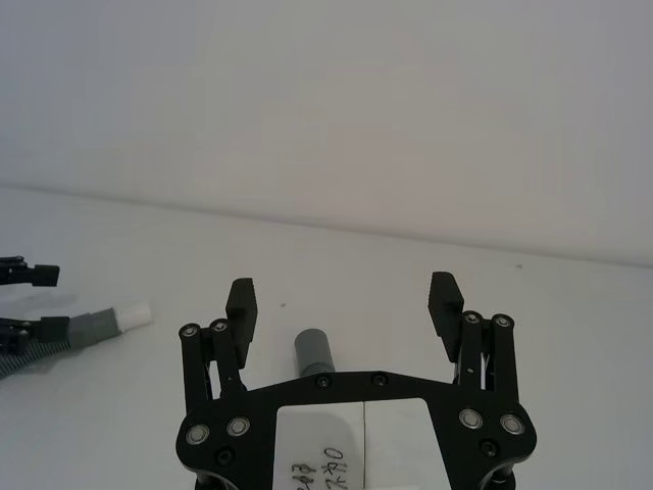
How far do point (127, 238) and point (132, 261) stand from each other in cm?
4.9

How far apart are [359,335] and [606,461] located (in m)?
0.19

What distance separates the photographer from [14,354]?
275mm

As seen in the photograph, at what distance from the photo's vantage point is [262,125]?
0.43 metres

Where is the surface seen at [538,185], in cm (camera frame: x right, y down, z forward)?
(22.0, -6.3, 41.9)

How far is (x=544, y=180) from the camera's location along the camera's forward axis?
0.41m

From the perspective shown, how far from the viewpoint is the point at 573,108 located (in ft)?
1.21

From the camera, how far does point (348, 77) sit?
0.39 metres

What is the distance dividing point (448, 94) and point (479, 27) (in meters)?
0.06

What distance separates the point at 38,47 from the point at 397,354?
1.589ft

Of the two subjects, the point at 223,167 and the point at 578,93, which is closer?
the point at 578,93

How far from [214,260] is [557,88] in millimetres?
372

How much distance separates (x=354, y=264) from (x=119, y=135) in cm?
31.6

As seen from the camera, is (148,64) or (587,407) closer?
(587,407)

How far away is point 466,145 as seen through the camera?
407 millimetres

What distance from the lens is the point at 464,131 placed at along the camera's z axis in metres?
0.40

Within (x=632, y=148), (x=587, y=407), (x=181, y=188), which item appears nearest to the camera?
(x=587, y=407)

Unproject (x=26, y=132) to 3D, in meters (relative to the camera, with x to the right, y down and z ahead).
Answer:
(-0.371, -0.138, 0.486)

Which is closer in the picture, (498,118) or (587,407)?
(587,407)

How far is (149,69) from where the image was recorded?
0.42 metres

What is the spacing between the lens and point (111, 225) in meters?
0.47

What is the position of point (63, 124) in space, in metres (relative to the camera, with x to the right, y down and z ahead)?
(-0.315, -0.144, 0.473)

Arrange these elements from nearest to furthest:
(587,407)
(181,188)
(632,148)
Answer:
(587,407)
(632,148)
(181,188)
